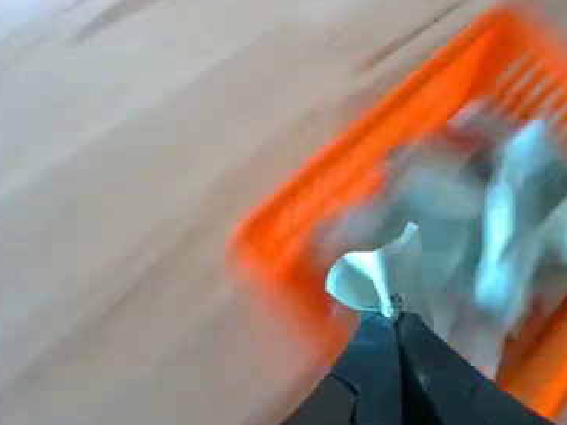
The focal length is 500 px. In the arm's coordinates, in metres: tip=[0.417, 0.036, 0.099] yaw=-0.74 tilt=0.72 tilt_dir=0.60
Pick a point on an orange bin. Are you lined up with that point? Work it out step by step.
Orange bin: pixel (507, 65)
Where the gripper would land if lowered straight down: (330, 384)
Offset right in the picture ≈ 0.070 m
Offset up in the picture ≈ 0.134 m
Picture right, in the arm's axes = (cos(yaw), sin(yaw)) = (cos(-0.74), sin(-0.74)) = (0.738, -0.674)
Picture up, in the arm's axes = (-sin(yaw), cos(yaw)) = (0.674, 0.738)
Move = offset right * picture right + offset up * picture up = 0.070 * (0.738, -0.674) + 0.134 * (0.674, 0.738) = (0.142, 0.052) m
New position = tip + move = (0.417, 0.036) + (0.142, 0.052) = (0.559, 0.088) m
Distance to move = sqrt(0.142^2 + 0.052^2) = 0.151 m
Lined up (within 0.02 m)? 0.151 >= 0.02, so no
